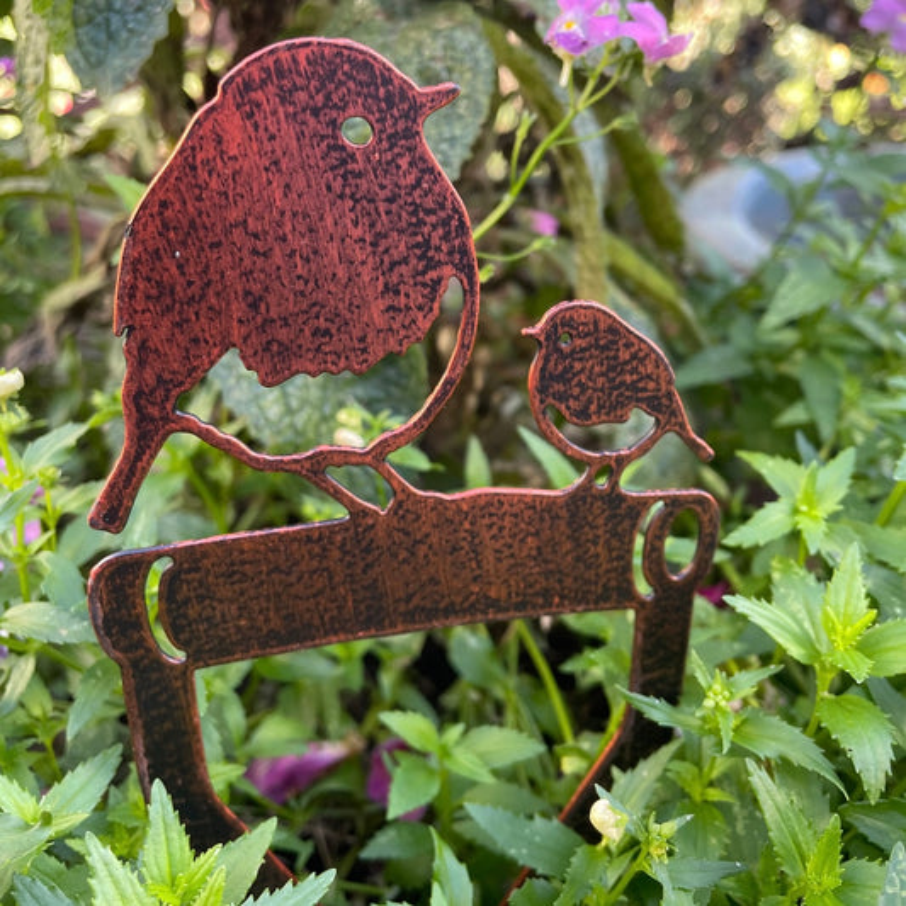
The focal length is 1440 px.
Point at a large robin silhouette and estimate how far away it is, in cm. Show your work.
Pixel: (289, 250)
Edge pixels: (113, 529), (398, 73)
Apparent size = sqrt((398 - 113)^2 + (529 - 73)^2) = 538 px
True size ≈ 10.3 cm
Depth = focal length * true size / apparent size = 1440 * 10.3 / 538 = 27.6 cm
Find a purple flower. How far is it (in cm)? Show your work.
Pixel: (296, 769)
Edge pixels: (254, 784), (356, 747)
Apparent size = sqrt((356 - 254)^2 + (784 - 747)^2) = 109 px
True size ≈ 3.2 cm
Depth = focal length * true size / apparent size = 1440 * 3.2 / 109 = 42.3 cm
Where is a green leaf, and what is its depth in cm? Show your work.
Pixel: (526, 838)
Edge pixels: (466, 809), (571, 857)
Apparent size = sqrt((571 - 466)^2 + (857 - 809)^2) = 115 px
True size ≈ 2.5 cm
Depth = focal length * true size / apparent size = 1440 * 2.5 / 115 = 31.3 cm
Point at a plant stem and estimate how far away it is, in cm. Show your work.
Pixel: (546, 680)
Edge pixels: (520, 621), (571, 741)
Apparent size = sqrt((571 - 520)^2 + (741 - 621)^2) = 130 px
True size ≈ 3.7 cm
Depth = focal length * true size / apparent size = 1440 * 3.7 / 130 = 41.0 cm
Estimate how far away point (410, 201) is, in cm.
28.1
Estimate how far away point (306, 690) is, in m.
0.417
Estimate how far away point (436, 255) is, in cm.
28.5
